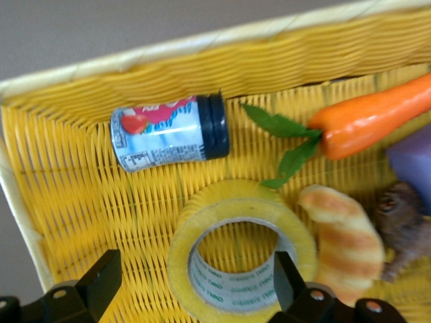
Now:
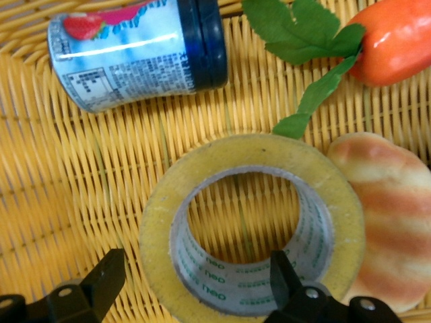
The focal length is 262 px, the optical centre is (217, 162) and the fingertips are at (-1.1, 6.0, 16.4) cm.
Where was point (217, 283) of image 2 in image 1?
[216, 289]
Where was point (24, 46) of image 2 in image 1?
[81, 119]
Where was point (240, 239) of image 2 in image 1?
[233, 255]
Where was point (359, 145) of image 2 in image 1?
[319, 197]
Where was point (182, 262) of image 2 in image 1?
[194, 276]
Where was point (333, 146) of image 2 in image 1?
[302, 194]
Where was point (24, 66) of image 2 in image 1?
[79, 131]
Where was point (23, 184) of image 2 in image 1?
[77, 215]
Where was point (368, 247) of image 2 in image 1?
[322, 267]
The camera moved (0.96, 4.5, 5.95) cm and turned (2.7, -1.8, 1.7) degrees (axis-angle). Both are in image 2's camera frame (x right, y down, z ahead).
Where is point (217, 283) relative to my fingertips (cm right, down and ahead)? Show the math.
Match in image 1: (216, 289)
Lens distortion: small
Corrected for the turn = (216, 289) rotated by (-2.7, 1.8, -1.7) degrees = (228, 305)
Shift in y = 305 - 283 = 22 px
Pixels from centre = 305 - 162 = 143 px
Depth = (focal length × move down - pixels from centre × move ahead) / shift = (262 × 4.5 - 143 × 5.95) / 22 = (1179 - 850.85) / 22 = 328.15 / 22 = 14.9 cm
Right of the camera = (x - centre x) × depth / focal length = (217 - 217) × 14.9 / 262 = 0.0 cm
Down from the camera = (y - centre y) × depth / focal length = (283 - 162) × 14.9 / 262 = 6.9 cm
From the fingertips = (right, down, depth) - fingertips = (0.0, 6.9, 14.9) - (-1.1, 6.0, 16.4) = (1.1, 0.9, -1.5) cm
Between the fingers? yes
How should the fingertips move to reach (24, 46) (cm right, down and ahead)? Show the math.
Match in image 1: (81, 119)
Lens distortion: small
Corrected for the turn = (81, 119) rotated by (-2.7, 1.8, -1.7) degrees = (91, 136)
Shift in y = 136 - 46 = 90 px
Pixels from centre = 136 - 162 = -26 px
Depth = (focal length × move down - pixels from centre × move ahead) / shift = (262 × 4.5 - (-26) × 5.95) / 90 = (1179 - (-154.7)) / 90 = 1333.7 / 90 = 14.8 cm
Right of the camera ≈ -11.0 cm
Down from the camera ≈ -6.7 cm
From the fingertips = (right, down, depth) - fingertips = (-11.0, -6.7, 14.8) - (-1.1, 6.0, 16.4) = (-9.9, -12.7, -1.6) cm
Between the fingers? no
